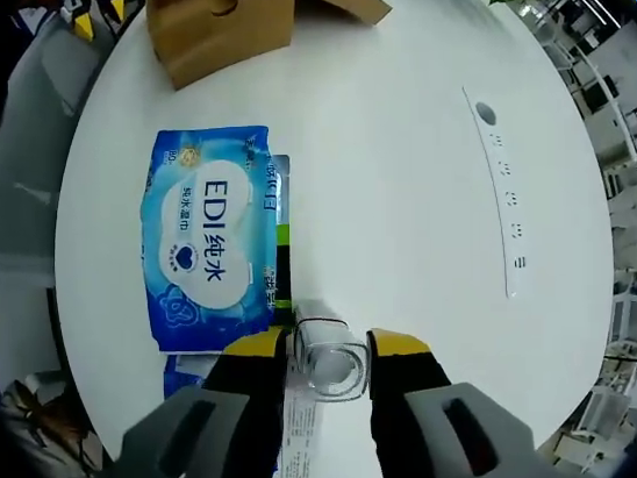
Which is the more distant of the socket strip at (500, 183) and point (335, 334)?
socket strip at (500, 183)
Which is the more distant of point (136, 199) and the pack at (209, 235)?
point (136, 199)
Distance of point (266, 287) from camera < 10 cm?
No.
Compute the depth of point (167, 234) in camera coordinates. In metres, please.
0.161
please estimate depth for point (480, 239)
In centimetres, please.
23.0
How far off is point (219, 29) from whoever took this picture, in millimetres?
161
